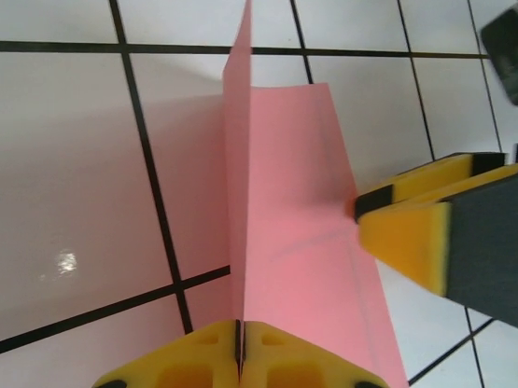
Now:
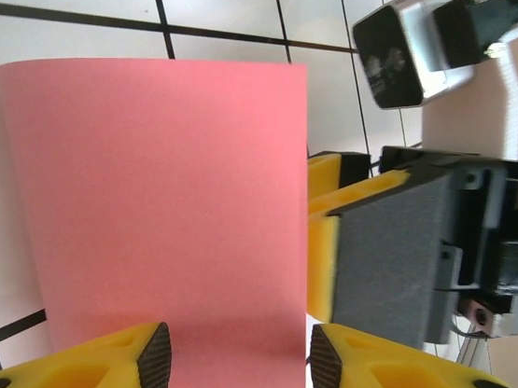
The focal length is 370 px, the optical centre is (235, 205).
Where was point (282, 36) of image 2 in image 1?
[406, 49]
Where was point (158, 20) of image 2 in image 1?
[298, 46]
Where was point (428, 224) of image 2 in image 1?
out of view
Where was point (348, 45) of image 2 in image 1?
[477, 50]
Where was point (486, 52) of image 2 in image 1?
out of view
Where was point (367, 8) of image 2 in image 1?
[499, 10]
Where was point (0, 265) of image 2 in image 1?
[189, 232]
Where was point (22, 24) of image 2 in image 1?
[206, 59]
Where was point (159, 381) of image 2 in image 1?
on the gripper
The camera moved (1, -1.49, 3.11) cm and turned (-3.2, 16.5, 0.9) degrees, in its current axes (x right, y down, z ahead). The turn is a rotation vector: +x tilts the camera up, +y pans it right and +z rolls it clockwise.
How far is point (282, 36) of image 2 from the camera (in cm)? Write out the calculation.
Same point in image 1: (406, 49)
Lens distortion: small
Corrected for the turn = (406, 49) rotated by (3.2, -16.5, -0.9) degrees = (289, 37)
Parallax in x = 289 - 282 = 7 px, too small to triangulate
Depth ≈ 23.5 cm
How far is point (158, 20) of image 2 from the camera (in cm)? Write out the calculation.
Same point in image 1: (298, 46)
Lens distortion: small
Corrected for the turn = (298, 46) rotated by (3.2, -16.5, -0.9) degrees = (188, 22)
Parallax in x = 188 - 158 = 30 px
Pixels from centre = 188 - 235 = -47 px
Depth = (focal length × move right - pixels from centre × move ahead) / parallax = (370 × 1 - (-47) × 3.11) / 30 = (370 - (-146.17)) / 30 = 516.17 / 30 = 17.2 cm
